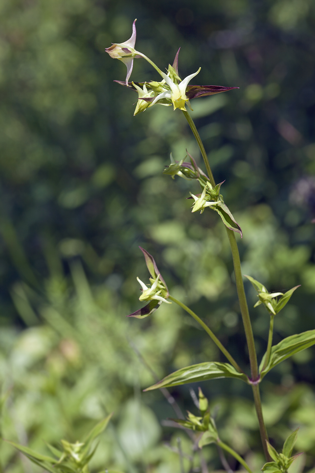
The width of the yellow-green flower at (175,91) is 0.016m.
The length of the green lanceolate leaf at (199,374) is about 0.041m.
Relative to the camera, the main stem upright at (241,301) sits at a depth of 0.215m.
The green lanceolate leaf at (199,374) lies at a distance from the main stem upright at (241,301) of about 0.034m.
